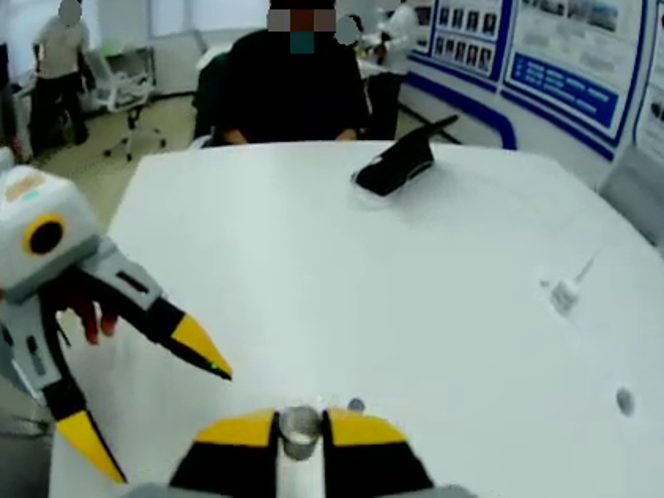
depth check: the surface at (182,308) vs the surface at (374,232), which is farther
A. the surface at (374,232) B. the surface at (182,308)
A
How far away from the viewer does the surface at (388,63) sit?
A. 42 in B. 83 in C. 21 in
B
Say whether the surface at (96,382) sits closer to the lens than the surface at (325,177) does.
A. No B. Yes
B
